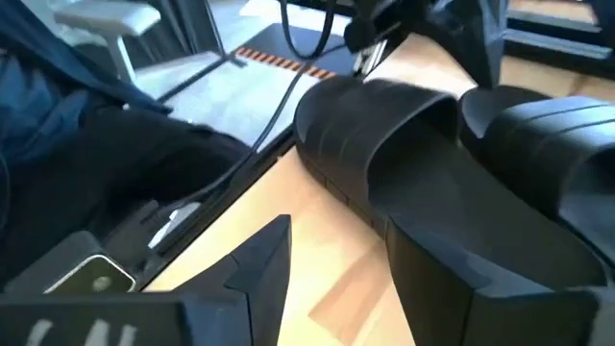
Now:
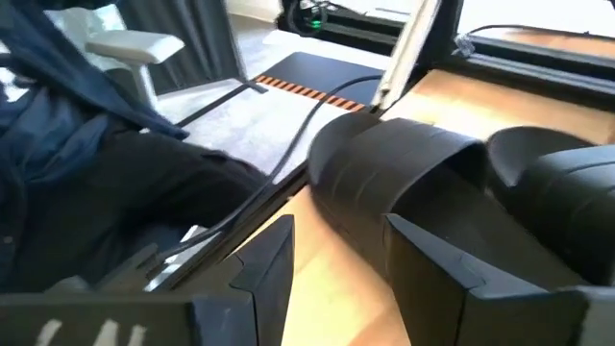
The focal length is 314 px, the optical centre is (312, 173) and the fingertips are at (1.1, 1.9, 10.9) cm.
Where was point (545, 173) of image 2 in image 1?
[508, 123]
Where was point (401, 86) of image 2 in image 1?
[380, 52]
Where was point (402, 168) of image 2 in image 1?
[381, 120]
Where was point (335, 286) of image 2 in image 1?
[323, 232]
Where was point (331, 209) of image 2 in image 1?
[318, 165]
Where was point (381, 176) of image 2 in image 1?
[362, 131]
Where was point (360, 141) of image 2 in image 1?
[344, 102]
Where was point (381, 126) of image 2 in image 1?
[362, 87]
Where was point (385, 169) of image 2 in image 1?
[365, 125]
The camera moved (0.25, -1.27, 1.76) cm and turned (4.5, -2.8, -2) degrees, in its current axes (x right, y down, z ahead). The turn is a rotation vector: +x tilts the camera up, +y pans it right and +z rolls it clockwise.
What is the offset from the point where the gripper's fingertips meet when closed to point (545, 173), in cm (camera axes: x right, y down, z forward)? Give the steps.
Same point in image 1: (508, 123)
Lens distortion: small
Without the rotation = (508, 123) rotated by (-4.5, 2.8, 2) degrees = (529, 154)
Disparity in y = 154 − 173 = -19 px
Pixels from centre = 154 − 173 = -19 px
Depth = (focal length × move down − pixels from centre × move ahead) / disparity = (314 × (-1.27) − (-19) × 1.76) / (-19) = (-398.78 − (-33.44)) / (-19) = -365.34 / (-19) = 19.2 cm
Right of the camera ≈ 14.5 cm
Down from the camera ≈ 0.0 cm
Offset = (right, down, depth) − fingertips = (14.5, 0.0, 19.2) − (1.1, 1.9, 10.9) = (13.4, -1.9, 8.3) cm
Between the fingers? no
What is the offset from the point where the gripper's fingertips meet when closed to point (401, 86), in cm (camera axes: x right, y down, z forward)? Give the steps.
Same point in image 1: (380, 52)
Lens distortion: small
Without the rotation = (380, 52) rotated by (-4.5, 2.8, 2) degrees = (398, 81)
Disparity in y = 81 − 86 = -5 px, too small to triangulate
Depth ≈ 32.9 cm
Right of the camera = (x − centre x) × depth / focal length = (401 − 312) × 32.9 / 314 = 9.3 cm
Down from the camera = (y − centre y) × depth / focal length = (86 − 173) × 32.9 / 314 = -9.1 cm
Offset = (right, down, depth) − fingertips = (9.3, -9.1, 32.9) − (1.1, 1.9, 10.9) = (8.2, -11.0, 22.0) cm
Between the fingers? no
